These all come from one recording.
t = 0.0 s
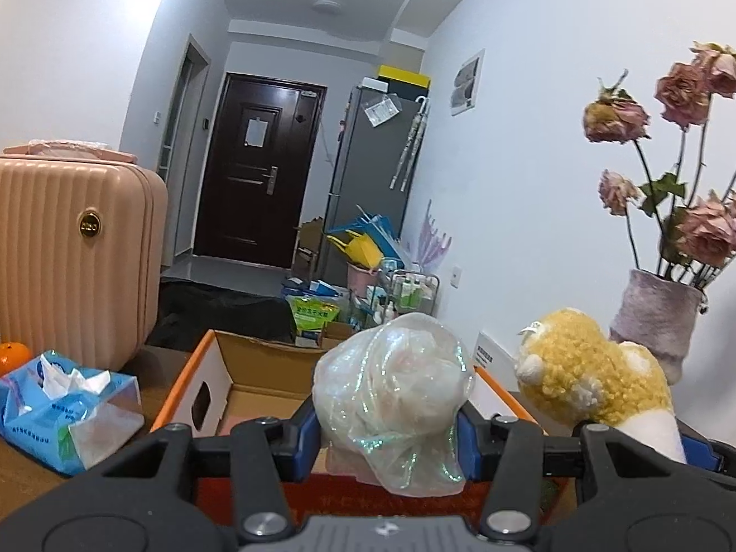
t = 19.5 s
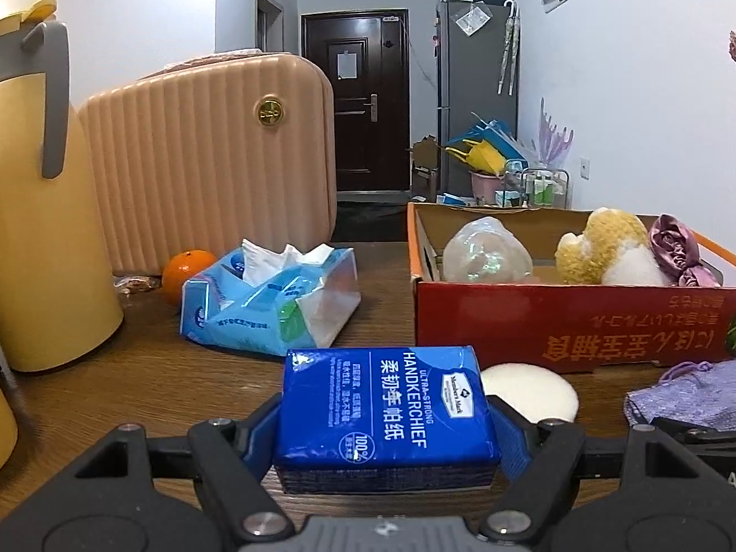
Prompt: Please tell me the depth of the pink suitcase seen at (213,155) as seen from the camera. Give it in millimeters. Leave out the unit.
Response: 377

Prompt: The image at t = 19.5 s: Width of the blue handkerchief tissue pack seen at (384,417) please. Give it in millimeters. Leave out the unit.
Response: 68

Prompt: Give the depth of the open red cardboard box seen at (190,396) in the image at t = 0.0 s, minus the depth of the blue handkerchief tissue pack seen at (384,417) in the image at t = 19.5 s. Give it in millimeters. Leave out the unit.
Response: 193

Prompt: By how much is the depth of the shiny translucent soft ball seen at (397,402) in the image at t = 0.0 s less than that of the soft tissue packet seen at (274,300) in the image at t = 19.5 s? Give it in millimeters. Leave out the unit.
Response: 184

